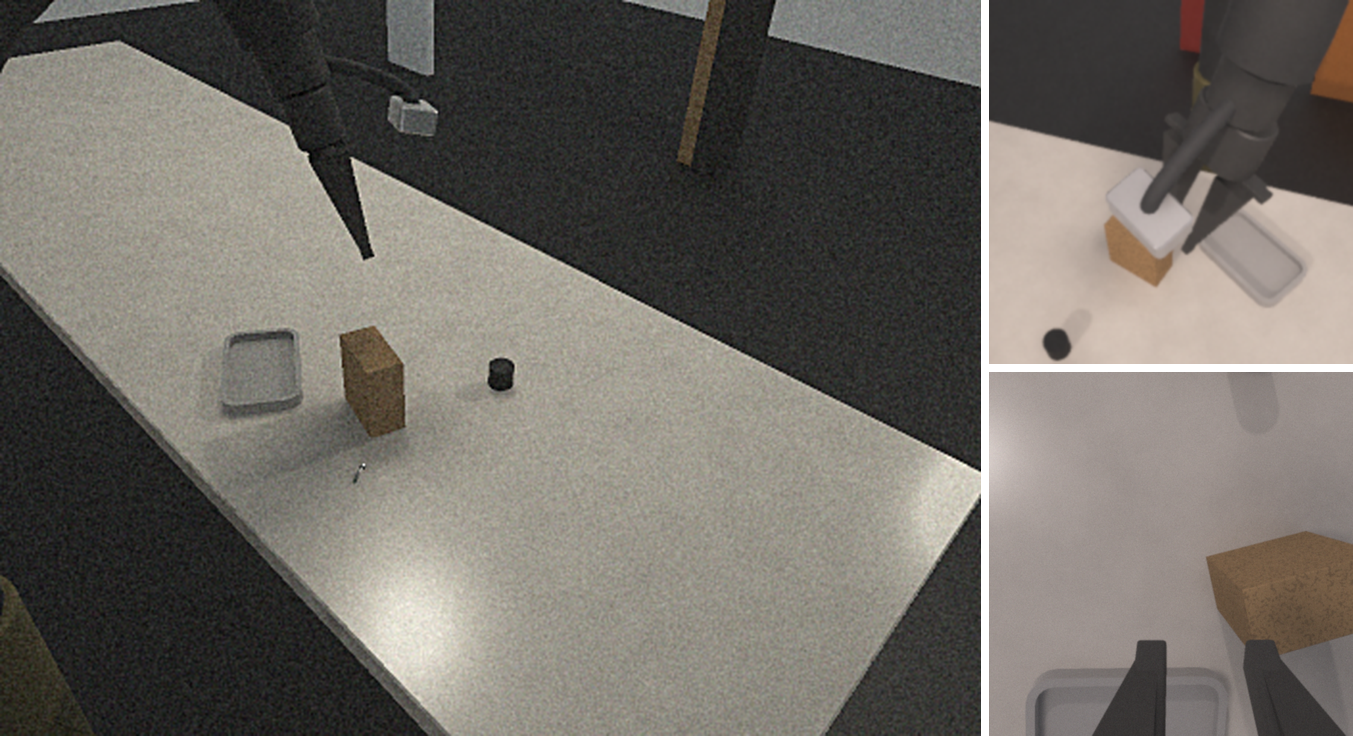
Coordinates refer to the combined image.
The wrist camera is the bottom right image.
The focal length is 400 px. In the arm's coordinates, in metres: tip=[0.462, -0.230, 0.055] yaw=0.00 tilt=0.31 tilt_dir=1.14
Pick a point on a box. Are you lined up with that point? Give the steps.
Box: pixel (1300, 590)
Where the gripper would land: (1157, 556)
Offset right in the picture ≈ 0.061 m
Offset up in the picture ≈ -0.002 m
Picture right, in the arm's axes = (cos(yaw), sin(yaw)) = (cos(0.00), sin(0.00)) = (1.000, 0.000)
Picture up, in the arm's axes = (-sin(yaw), cos(yaw)) = (0.000, 1.000)
Move = offset right · picture right + offset up · picture up = 0.061 · (1.000, 0.000) + (-0.002) · (0.000, 1.000) = (0.061, -0.002) m
New position = tip + move = (0.462, -0.230) + (0.061, -0.002) = (0.523, -0.232) m
Distance to move = √(0.061² + (-0.002)²) = 0.061 m
Lined up (within 0.02 m)? 0.061 ≥ 0.02, so no
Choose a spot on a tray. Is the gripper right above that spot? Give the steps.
Tray: pixel (1094, 688)
Where the gripper would land: (1157, 556)
Offset right in the picture ≈ -0.044 m
Offset up in the picture ≈ -0.090 m
Picture right, in the arm's axes = (cos(yaw), sin(yaw)) = (cos(0.00), sin(0.00)) = (1.000, 0.000)
Picture up, in the arm's axes = (-sin(yaw), cos(yaw)) = (0.000, 1.000)
Move = offset right · picture right + offset up · picture up = -0.044 · (1.000, 0.000) + (-0.090) · (0.000, 1.000) = (-0.044, -0.090) m
New position = tip + move = (0.462, -0.230) + (-0.044, -0.090) = (0.418, -0.320) m
Distance to move = √((-0.044)² + (-0.090)²) = 0.100 m
Lined up (within 0.02 m)? 0.100 ≥ 0.02, so no
